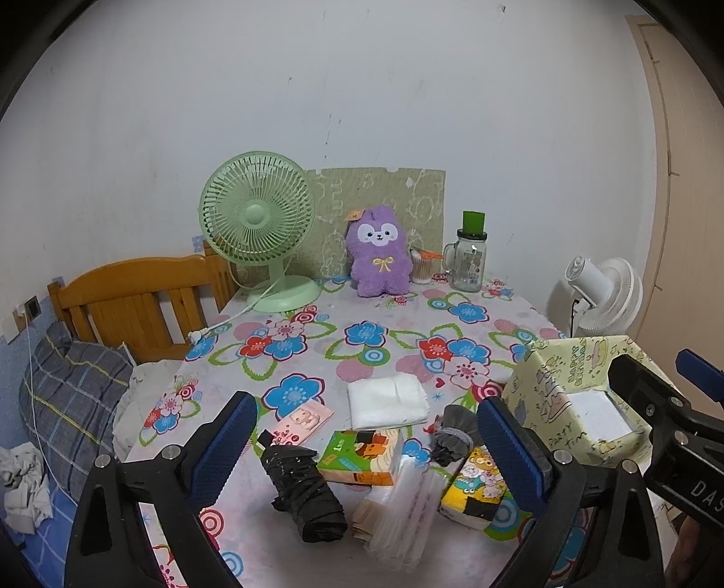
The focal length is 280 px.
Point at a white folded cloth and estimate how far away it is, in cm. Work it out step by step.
Pixel: (388, 402)
Endpoints: (349, 408), (427, 395)
Size in the image = sqrt((427 - 349)^2 + (408 - 395)^2) = 79 px
Real size: about 9.4 cm
Depth = focal length * real size / size in the image = 280 * 9.4 / 79 = 33.3 cm
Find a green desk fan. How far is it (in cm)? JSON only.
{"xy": [257, 225], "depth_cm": 43.4}
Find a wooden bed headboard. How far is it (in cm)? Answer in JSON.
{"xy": [131, 303], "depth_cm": 65.4}
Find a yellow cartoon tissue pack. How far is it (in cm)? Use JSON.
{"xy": [475, 488], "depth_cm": 19.8}
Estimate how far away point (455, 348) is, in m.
0.432
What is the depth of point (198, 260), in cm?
62.7
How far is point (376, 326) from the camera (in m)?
0.495
